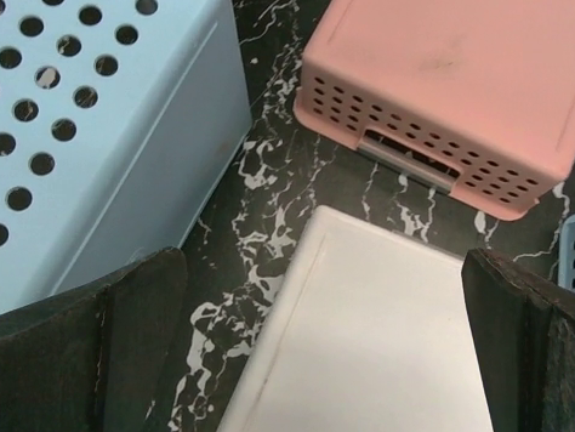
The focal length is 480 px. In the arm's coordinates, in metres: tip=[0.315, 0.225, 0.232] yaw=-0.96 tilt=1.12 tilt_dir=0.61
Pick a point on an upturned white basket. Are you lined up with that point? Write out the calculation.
Upturned white basket: pixel (373, 369)
Going straight down, the gripper lands at: (328, 285)
Error right in the image: about 0.026 m
Error up in the image: about -0.047 m
Image right, in the arm's axes = (cos(yaw), sin(yaw)) = (cos(-0.96), sin(-0.96)) = (0.574, -0.819)
Image up, in the arm's axes = (-sin(yaw), cos(yaw)) = (0.819, 0.574)
Move = error right * image right + error up * image up = 0.026 * (0.574, -0.819) + (-0.047) * (0.819, 0.574) = (-0.024, -0.048) m
Target = tip + move = (0.315, 0.225) + (-0.024, -0.048) = (0.291, 0.177) m
Length of the move = sqrt((-0.024)^2 + (-0.048)^2) = 0.054 m
Lined up (within 0.02 m)? 0.054 >= 0.02, so no
